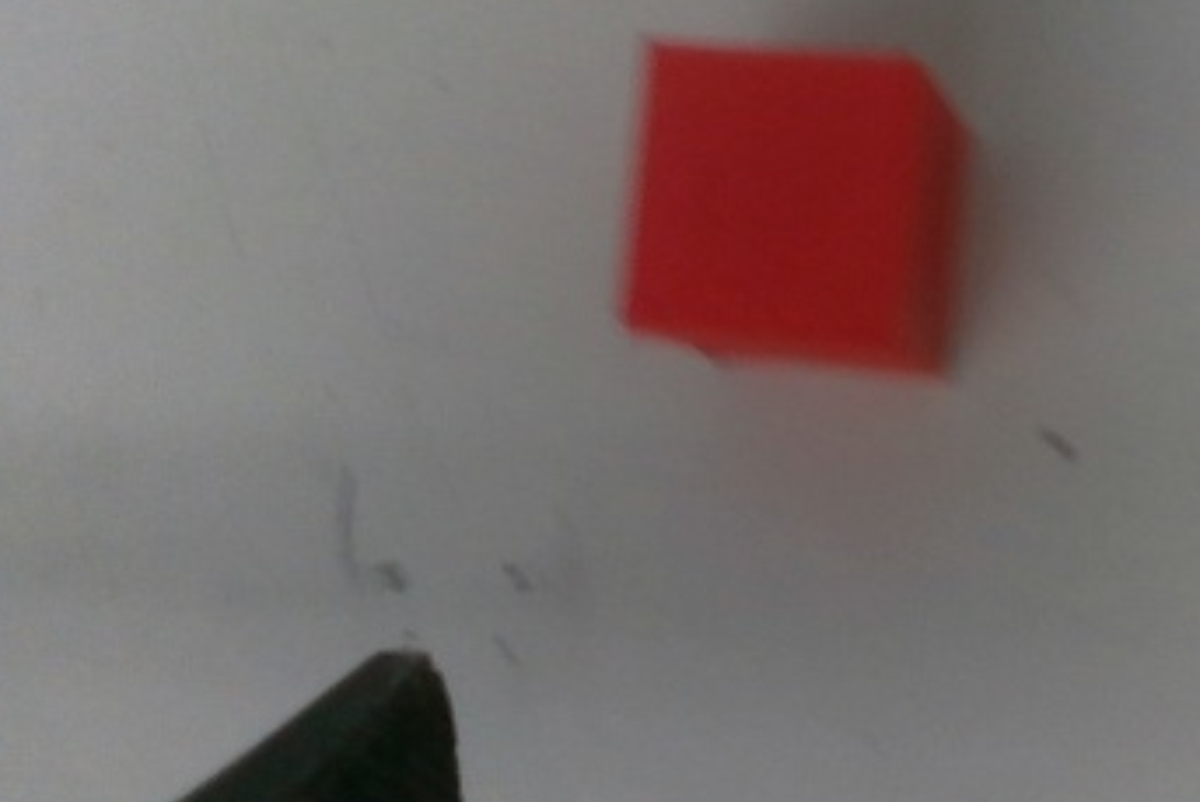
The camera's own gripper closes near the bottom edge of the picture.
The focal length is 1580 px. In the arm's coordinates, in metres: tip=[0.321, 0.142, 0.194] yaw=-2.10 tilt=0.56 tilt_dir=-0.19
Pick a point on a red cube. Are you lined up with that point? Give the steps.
Red cube: pixel (802, 152)
Going straight down, the gripper lands at: (1081, 703)
Offset right in the picture ≈ -0.039 m
Offset up in the picture ≈ 0.091 m
Picture right, in the arm's axes = (cos(yaw), sin(yaw)) = (cos(-2.10), sin(-2.10)) = (-0.505, -0.863)
Picture up, in the arm's axes = (-sin(yaw), cos(yaw)) = (0.863, -0.505)
Move = offset right × picture right + offset up × picture up = -0.039 × (-0.505, -0.863) + 0.091 × (0.863, -0.505) = (0.098, -0.012) m
Target = tip + move = (0.321, 0.142) + (0.098, -0.012) = (0.419, 0.130) m
Distance to move = √(0.098² + (-0.012)²) = 0.099 m
Lined up (within 0.02 m)? 0.099 ≥ 0.02, so no
